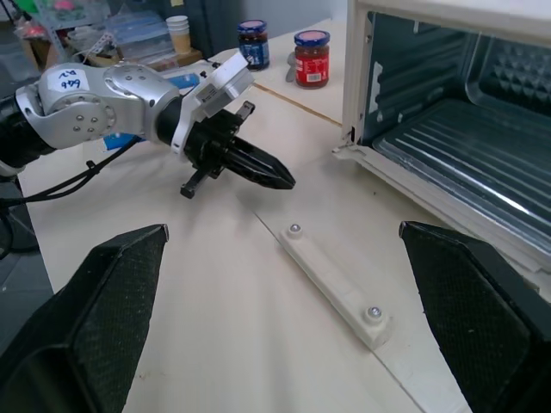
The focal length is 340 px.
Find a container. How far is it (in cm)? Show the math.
Position in the image: (312, 42)
Endpoints: (312, 30), (312, 88)
Apparent size = 88 - 30 = 58 px
Actual size ≈ 9.0 cm
Depth = focal length · actual size / apparent size = 340 · 9.0 / 58 = 52.8 cm
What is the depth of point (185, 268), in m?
0.311
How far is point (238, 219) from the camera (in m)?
0.351
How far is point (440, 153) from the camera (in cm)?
34.7
